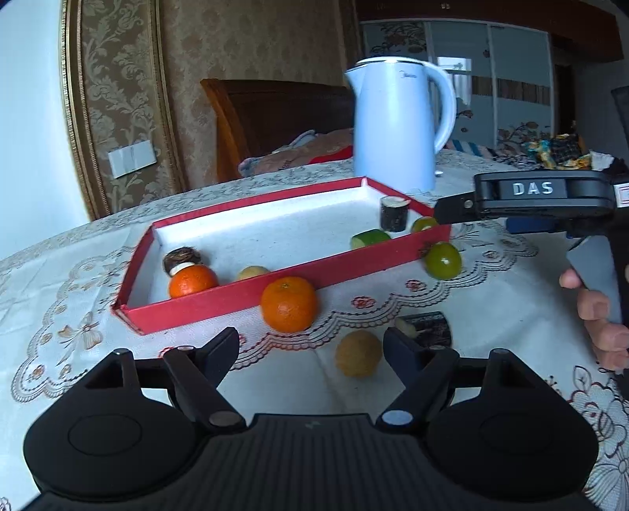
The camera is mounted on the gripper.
**In a mirrored copy of this image, which would be further right, the brown peeled-end corm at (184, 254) or the white electric kettle?**
the brown peeled-end corm

**From the camera's view, which side of the white electric kettle should I push, left or right, to slide it away from the brown peeled-end corm?**
left

**If a photographer sorted just the brown peeled-end corm and the white electric kettle into near and far layers, would the brown peeled-end corm go in the background or the foreground?**
the foreground

**Which wording, closer to or farther from, turns 'the white electric kettle is ___ the lens than the brown peeled-end corm' into a correct statement?**
farther from

